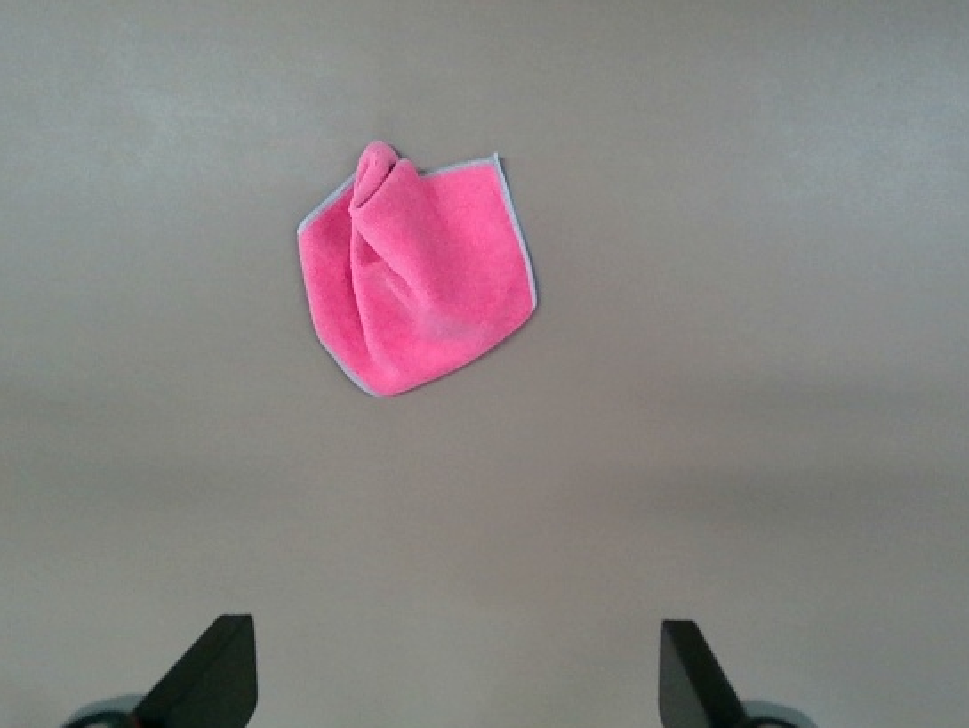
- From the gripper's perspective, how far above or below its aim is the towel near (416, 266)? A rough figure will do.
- About 11cm up.
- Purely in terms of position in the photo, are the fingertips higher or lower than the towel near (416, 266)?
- The fingertips are lower in the photo.
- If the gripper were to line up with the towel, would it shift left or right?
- Looks like left.
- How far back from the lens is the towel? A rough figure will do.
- About 50cm.
